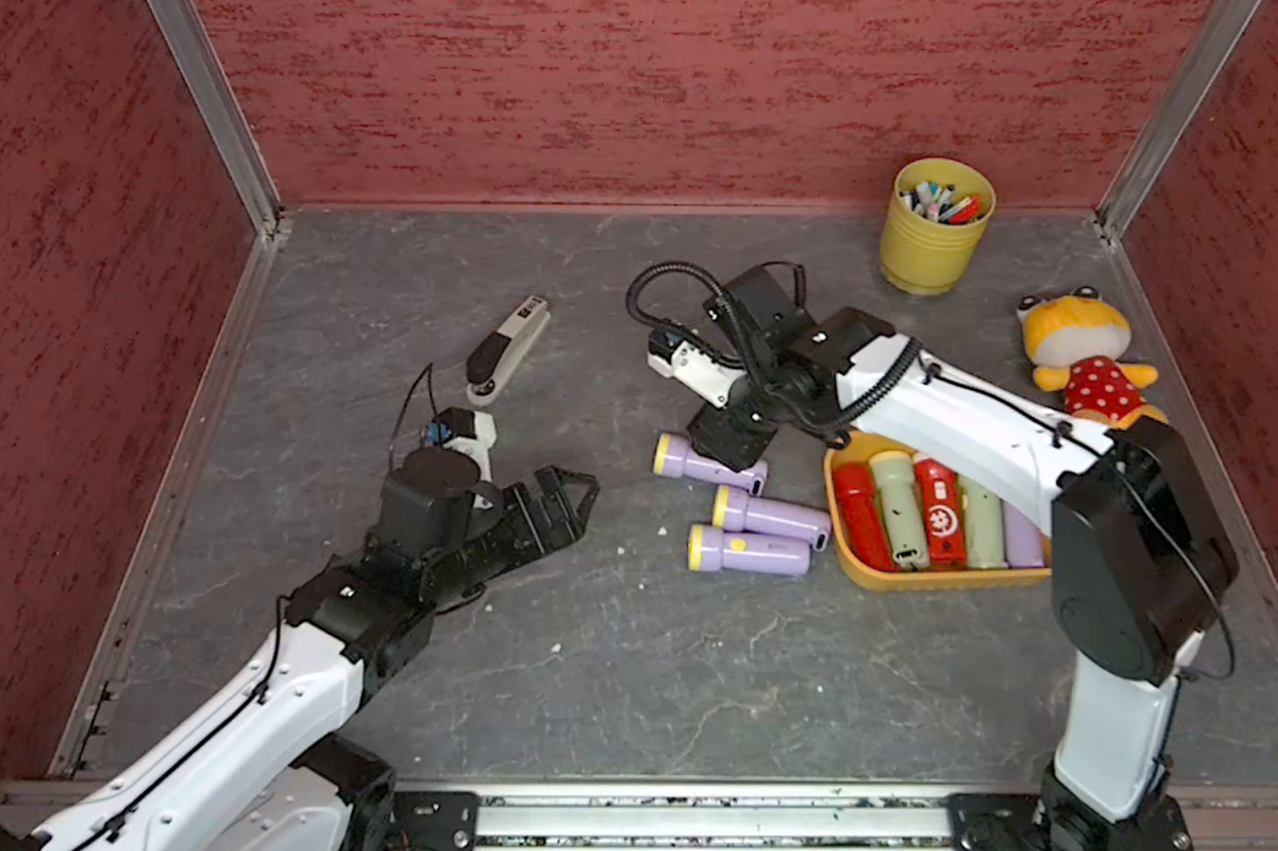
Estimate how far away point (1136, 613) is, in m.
0.483
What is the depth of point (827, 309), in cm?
113.2
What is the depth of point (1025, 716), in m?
0.828
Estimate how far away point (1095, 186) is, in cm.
123.8
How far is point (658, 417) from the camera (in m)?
1.032
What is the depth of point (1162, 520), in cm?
53.9
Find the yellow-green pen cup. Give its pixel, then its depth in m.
(936, 217), 1.050 m
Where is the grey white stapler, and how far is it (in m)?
(525, 326), 1.067 m
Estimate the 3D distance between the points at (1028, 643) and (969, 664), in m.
0.066
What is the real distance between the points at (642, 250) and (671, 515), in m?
0.386
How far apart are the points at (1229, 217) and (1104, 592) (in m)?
0.740
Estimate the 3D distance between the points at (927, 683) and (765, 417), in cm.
32.2
